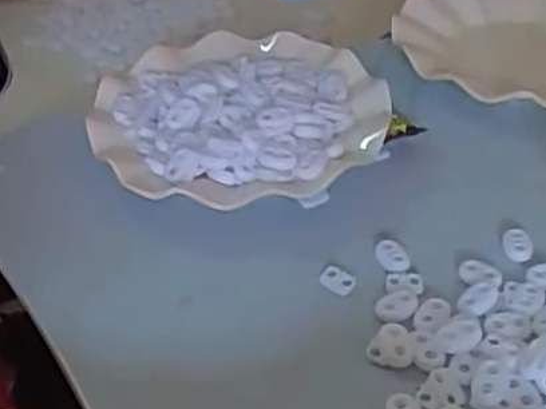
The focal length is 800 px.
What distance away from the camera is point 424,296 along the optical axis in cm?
40.1

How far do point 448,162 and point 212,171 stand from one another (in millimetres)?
147

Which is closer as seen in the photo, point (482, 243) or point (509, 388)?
point (509, 388)

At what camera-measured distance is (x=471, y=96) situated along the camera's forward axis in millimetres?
525

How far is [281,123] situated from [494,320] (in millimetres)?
172

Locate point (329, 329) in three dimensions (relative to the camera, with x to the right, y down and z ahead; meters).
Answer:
(0.028, 0.061, 0.391)

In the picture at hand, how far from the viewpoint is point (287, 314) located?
1.321 ft

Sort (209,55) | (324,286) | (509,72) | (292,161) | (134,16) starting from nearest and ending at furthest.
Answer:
1. (324,286)
2. (292,161)
3. (209,55)
4. (509,72)
5. (134,16)

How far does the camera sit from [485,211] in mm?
454

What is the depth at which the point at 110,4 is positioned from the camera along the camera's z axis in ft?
2.967

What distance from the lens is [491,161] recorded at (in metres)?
0.487

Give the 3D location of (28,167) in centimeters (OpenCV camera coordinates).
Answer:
(-14.8, -2.2, 49.2)

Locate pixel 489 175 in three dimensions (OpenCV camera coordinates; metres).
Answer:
(0.131, -0.017, 0.480)

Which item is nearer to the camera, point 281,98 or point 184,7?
point 281,98

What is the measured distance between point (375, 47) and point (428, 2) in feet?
0.220

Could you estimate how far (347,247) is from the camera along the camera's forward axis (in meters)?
0.427

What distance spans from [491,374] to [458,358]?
0.019m

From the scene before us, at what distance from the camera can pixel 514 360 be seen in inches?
13.90

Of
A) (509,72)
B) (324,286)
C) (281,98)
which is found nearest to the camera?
(324,286)

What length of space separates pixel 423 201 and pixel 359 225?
0.045m

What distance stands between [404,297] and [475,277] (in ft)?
0.123

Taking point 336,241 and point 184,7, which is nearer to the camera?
point 336,241

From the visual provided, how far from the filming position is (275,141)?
46.5 centimetres
